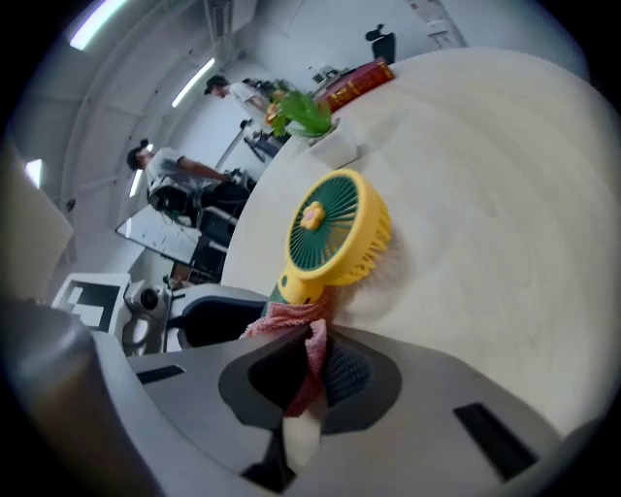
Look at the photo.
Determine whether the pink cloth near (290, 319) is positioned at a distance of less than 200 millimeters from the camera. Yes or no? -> Yes
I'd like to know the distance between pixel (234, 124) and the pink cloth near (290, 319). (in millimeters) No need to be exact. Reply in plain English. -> Somewhere around 4799 millimeters.
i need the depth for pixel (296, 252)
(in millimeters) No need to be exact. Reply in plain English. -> Around 115 millimeters.
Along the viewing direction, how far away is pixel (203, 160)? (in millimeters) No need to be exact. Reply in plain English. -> Roughly 3001 millimeters from the viewpoint.
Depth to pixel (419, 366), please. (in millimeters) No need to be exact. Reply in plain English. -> Its depth is about 63 millimeters.
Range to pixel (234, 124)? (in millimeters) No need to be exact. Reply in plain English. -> Close to 2842 millimeters.
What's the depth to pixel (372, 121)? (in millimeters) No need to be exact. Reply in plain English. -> Looks like 177 millimeters.
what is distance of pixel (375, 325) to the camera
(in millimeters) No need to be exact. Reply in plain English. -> 84 millimeters, roughly.
